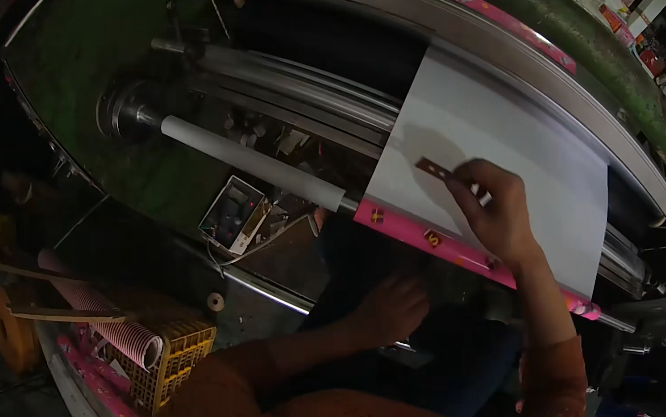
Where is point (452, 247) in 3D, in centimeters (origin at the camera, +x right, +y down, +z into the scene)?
(14.3, 4.8, 30.6)

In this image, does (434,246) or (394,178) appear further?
(394,178)

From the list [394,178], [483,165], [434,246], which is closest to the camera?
[483,165]

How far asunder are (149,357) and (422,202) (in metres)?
0.79

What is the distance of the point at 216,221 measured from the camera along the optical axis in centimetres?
83.2

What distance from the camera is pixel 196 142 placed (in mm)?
341

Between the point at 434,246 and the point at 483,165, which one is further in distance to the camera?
the point at 434,246

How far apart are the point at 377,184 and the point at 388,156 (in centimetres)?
4.3

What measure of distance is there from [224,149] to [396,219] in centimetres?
23.9

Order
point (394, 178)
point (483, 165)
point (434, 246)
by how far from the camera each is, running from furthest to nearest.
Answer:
point (394, 178)
point (434, 246)
point (483, 165)

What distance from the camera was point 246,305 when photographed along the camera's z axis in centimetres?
102.6

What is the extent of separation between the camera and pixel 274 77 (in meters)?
0.40

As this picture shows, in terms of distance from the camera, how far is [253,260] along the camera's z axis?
93.0 cm

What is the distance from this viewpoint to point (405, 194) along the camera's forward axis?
1.120 feet

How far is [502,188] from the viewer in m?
0.22

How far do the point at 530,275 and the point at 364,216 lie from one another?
0.20 meters

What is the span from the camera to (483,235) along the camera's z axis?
24.7 cm

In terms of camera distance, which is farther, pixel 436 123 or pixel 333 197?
pixel 436 123

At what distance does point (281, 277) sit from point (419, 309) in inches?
26.25

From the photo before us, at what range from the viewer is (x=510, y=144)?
37.3 cm

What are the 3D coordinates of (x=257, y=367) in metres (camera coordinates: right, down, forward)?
(-0.107, 0.216, 0.319)

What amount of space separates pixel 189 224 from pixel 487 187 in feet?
2.64

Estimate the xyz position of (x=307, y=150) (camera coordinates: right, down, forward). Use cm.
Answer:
(-9.7, -21.8, 101.9)
